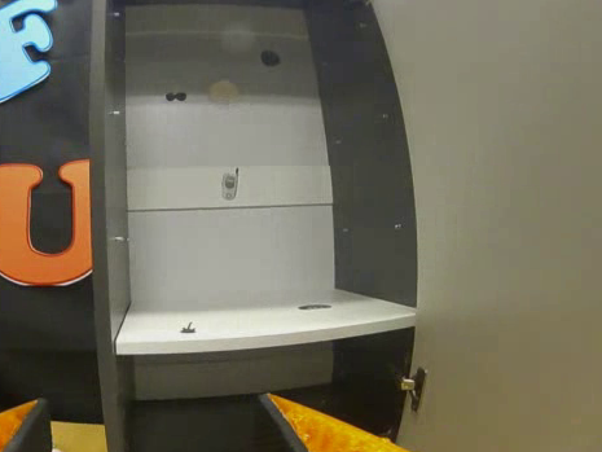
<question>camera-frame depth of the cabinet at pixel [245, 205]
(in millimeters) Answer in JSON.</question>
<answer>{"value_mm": 659}</answer>
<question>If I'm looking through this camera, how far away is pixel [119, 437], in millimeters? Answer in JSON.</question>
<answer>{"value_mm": 340}</answer>
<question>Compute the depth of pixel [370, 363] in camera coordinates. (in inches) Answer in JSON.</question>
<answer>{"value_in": 21.6}</answer>
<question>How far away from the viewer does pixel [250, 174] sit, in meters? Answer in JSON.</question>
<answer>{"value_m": 0.663}</answer>
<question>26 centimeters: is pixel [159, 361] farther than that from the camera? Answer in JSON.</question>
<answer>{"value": true}</answer>
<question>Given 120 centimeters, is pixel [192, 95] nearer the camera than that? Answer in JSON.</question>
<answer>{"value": true}</answer>
